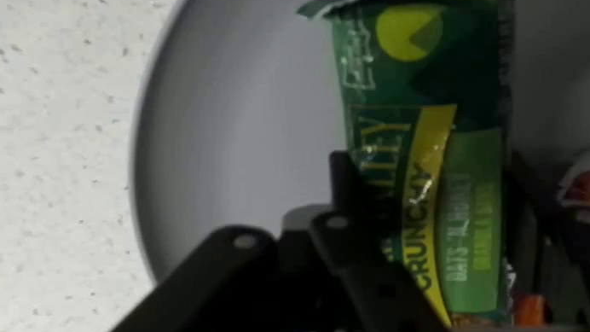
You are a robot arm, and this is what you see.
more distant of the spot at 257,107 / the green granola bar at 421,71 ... the spot at 257,107
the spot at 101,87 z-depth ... 21 centimeters
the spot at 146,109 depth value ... 21 centimeters
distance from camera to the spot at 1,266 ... 25 centimeters
